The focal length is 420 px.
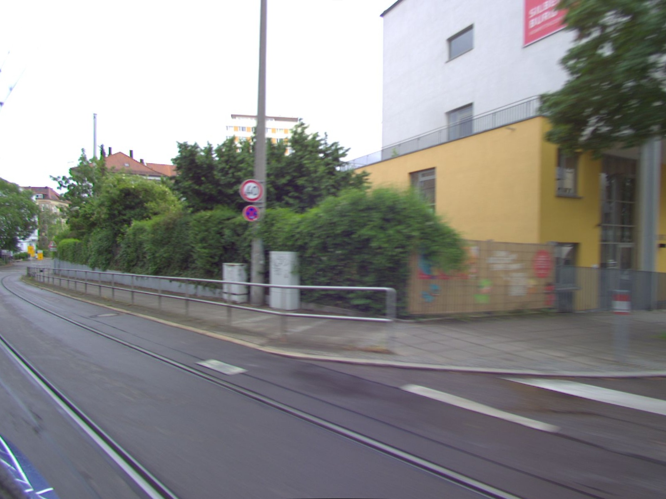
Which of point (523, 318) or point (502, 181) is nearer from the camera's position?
point (523, 318)

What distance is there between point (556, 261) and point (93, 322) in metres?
11.3

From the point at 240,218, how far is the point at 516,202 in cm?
961

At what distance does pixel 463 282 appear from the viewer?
901 cm

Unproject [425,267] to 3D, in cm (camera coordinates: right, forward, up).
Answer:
(188, 844, -35)

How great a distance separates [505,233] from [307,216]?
27.5 ft

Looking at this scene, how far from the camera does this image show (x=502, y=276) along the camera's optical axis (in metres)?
9.57

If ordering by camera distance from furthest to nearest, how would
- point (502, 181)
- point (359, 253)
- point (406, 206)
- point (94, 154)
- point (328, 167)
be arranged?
1. point (94, 154)
2. point (502, 181)
3. point (328, 167)
4. point (359, 253)
5. point (406, 206)

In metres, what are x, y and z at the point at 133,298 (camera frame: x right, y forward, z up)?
(-6.70, 14.11, -1.62)

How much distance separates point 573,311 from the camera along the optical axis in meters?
10.9

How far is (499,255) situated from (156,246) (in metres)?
13.4

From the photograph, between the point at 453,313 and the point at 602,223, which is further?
the point at 602,223

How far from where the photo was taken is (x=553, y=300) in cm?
1050

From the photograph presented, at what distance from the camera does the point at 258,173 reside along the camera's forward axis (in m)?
13.0

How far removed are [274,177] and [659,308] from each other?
13.0m

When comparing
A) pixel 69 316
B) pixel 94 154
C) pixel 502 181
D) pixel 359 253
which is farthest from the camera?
pixel 94 154

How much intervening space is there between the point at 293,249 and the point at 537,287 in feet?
20.1

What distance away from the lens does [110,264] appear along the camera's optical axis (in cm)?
2316

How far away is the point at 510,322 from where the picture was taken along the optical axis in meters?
8.69

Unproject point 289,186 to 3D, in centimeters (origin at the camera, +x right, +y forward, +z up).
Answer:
(-135, 1284, 188)

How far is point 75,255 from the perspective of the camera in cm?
3067

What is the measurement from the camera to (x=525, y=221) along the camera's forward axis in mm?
14345

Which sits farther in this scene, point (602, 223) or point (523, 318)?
point (602, 223)
